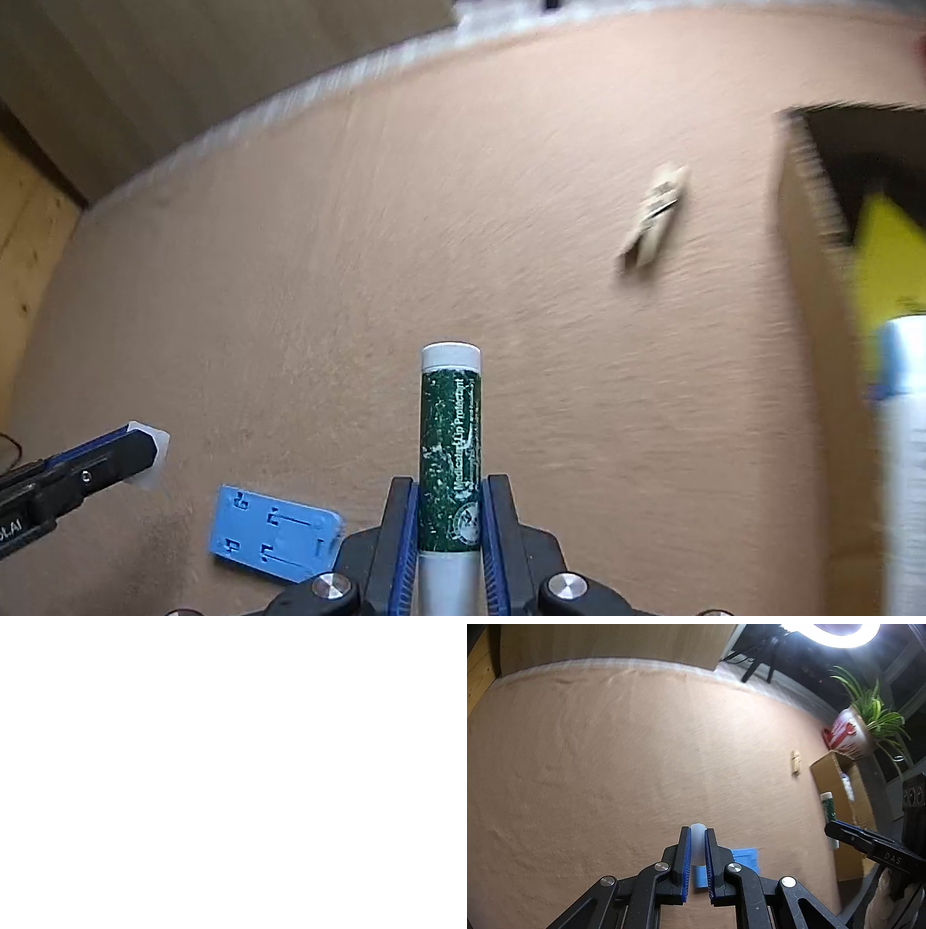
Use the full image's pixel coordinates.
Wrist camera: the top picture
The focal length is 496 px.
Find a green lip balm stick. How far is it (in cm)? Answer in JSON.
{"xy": [450, 449], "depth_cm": 10.6}
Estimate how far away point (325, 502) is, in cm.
21.6
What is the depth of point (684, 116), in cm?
22.5
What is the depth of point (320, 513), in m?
0.210
